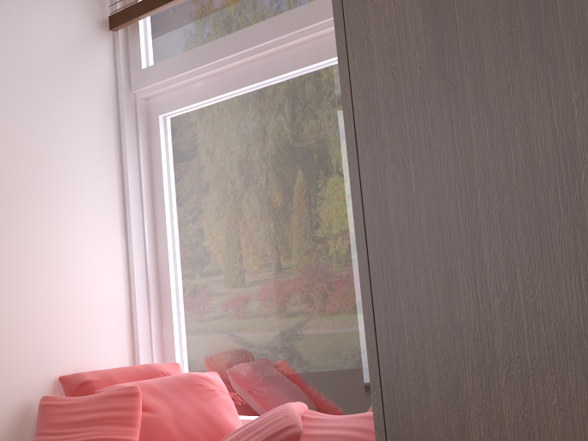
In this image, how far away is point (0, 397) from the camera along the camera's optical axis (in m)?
2.35

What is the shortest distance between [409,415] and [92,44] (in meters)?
2.00

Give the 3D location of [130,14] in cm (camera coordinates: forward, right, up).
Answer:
(280, -61, 76)

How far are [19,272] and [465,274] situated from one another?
1.64 meters

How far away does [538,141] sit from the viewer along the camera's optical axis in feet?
4.16

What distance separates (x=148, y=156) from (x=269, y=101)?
601 mm

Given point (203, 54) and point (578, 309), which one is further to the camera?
point (203, 54)

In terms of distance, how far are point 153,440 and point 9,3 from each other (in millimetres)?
1533

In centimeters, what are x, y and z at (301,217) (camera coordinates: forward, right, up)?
(248, 2, 1)

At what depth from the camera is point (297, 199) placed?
249cm

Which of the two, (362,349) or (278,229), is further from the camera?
(278,229)

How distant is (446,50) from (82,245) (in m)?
1.70

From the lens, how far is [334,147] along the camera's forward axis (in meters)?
2.40

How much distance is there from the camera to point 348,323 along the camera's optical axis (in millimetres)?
2354

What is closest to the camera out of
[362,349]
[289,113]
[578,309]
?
[578,309]

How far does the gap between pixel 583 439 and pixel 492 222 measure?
1.22 ft

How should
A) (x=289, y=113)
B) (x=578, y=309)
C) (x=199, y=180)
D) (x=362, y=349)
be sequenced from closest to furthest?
(x=578, y=309) < (x=362, y=349) < (x=289, y=113) < (x=199, y=180)

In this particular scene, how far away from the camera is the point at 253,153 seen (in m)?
2.61

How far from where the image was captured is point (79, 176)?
2.70m

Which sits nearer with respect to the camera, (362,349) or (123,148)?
(362,349)

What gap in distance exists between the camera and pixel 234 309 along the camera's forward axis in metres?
2.65

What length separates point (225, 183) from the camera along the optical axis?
2.69 m

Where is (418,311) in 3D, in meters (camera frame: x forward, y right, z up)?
(1.40, 0.23, -0.17)
